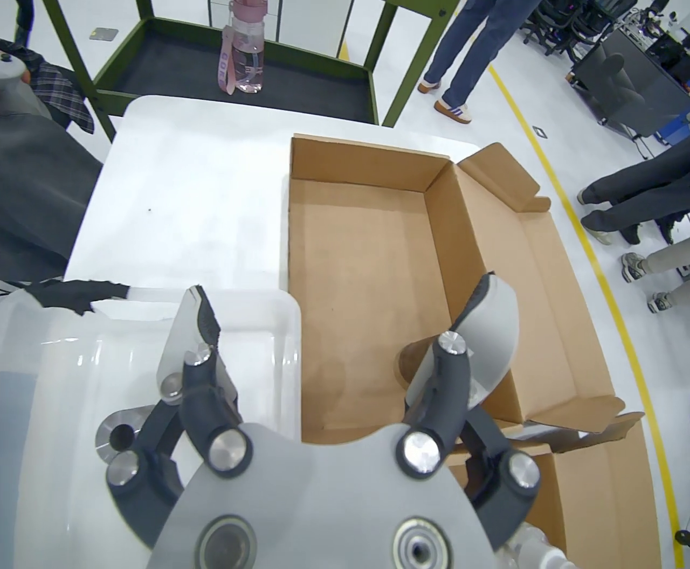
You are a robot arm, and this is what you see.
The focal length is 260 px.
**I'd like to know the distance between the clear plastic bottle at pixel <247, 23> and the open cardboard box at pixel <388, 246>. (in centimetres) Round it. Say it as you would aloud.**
sixty centimetres

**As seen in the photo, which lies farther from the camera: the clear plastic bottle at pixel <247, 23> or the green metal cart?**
the green metal cart

